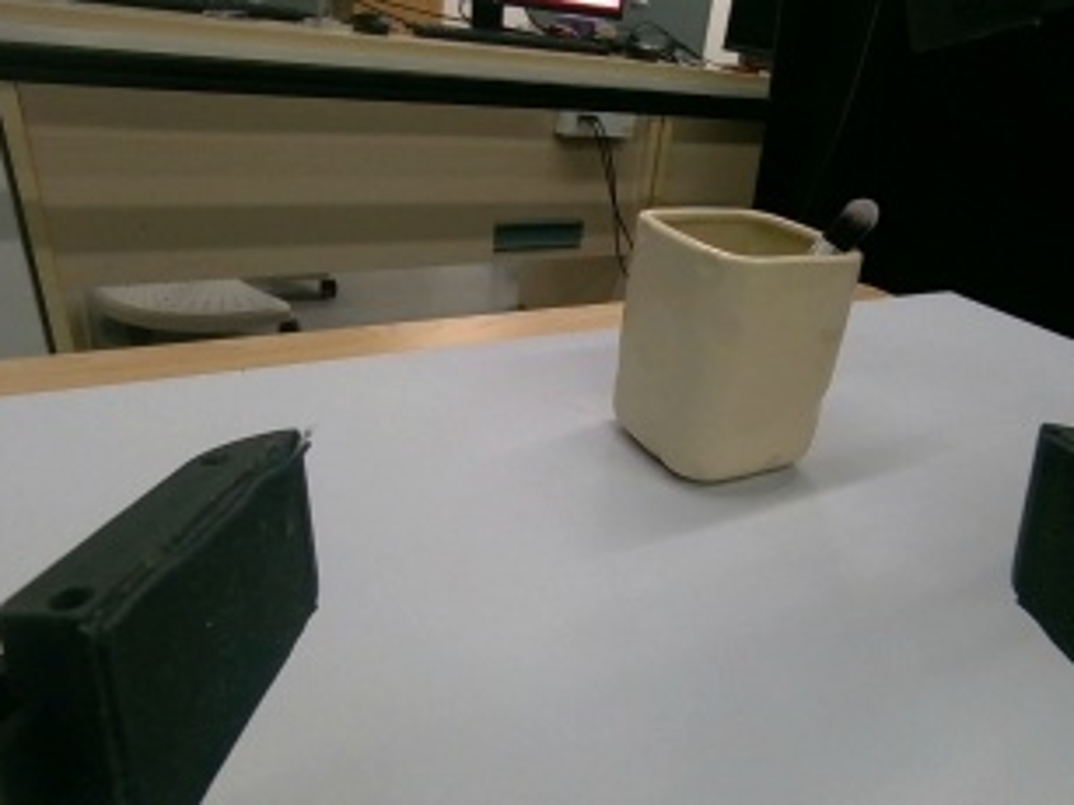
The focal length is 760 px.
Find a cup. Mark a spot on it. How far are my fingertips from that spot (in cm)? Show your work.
Where the fingertips would meet: at (650, 463), depth ≈ 11.4 cm
Cup: at (736, 299), depth ≈ 30.0 cm
Ahead = object depth - fingertip depth = 30.0 - 11.4 = 18.6 cm
Right of the fingertips ≈ 5.0 cm
Down from the fingertips ≈ -5.2 cm
Total distance = √(ahead² + right² + down²) = √(18.6² + 5.0² + (-5.2)²) = 19.9 cm
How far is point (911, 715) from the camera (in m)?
0.238
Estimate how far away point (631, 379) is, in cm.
35.7
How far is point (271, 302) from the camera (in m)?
1.844
